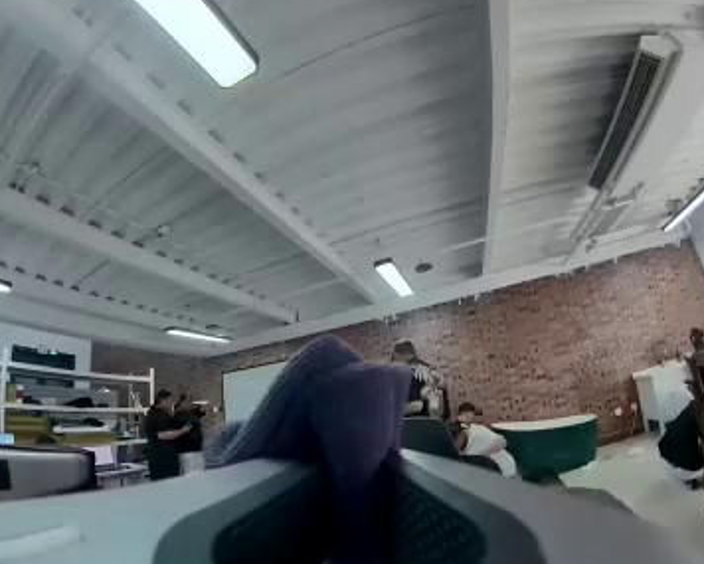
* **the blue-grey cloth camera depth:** 8 centimeters
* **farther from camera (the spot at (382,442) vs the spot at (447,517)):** the spot at (382,442)
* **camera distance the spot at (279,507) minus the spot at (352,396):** -2 centimeters
